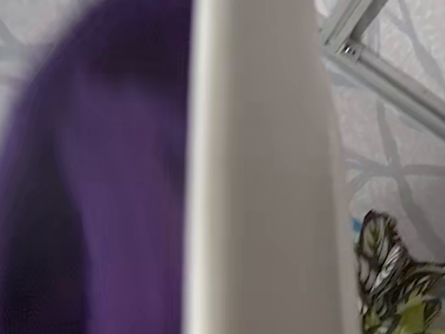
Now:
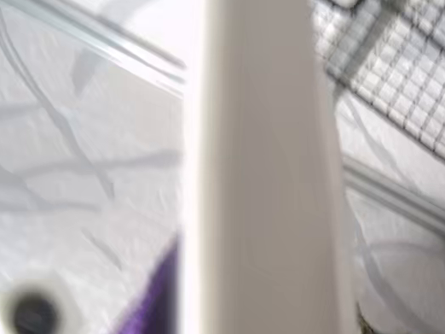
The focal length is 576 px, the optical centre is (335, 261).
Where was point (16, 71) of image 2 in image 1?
out of view
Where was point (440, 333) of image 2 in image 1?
out of view
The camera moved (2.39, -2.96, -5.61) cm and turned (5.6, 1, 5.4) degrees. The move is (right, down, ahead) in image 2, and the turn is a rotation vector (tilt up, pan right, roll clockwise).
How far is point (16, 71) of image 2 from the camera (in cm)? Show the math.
Match in image 1: out of view, so can't triangulate
Depth by eye ≈ 78.0 cm
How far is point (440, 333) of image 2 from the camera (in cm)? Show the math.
Match in image 1: out of view, so can't triangulate
Depth by eye ≈ 88.9 cm
